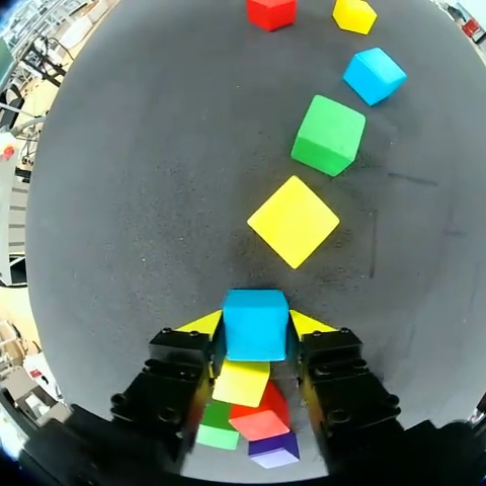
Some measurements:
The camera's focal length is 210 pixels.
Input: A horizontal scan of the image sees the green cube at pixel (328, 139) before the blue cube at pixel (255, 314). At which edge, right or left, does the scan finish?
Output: left
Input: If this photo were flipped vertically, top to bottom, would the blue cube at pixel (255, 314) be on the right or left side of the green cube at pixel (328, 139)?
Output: left
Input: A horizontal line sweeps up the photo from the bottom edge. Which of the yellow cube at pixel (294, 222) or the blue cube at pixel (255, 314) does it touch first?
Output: the blue cube
